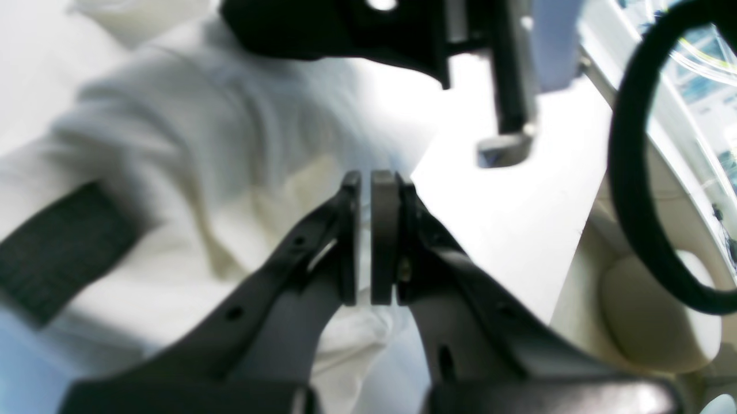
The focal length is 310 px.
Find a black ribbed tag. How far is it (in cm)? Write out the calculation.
Position in the image: (58, 252)
Edges: (33, 216), (90, 282)
Size in the image = √((90 − 33)² + (282 − 216)²) = 87 px
True size ≈ 3.6 cm
Depth = focal length × true size ÷ size in the image = 310 × 3.6 ÷ 87 = 12.8 cm
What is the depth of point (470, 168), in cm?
26.5
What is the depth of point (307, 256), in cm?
7.8
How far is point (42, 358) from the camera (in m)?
0.12
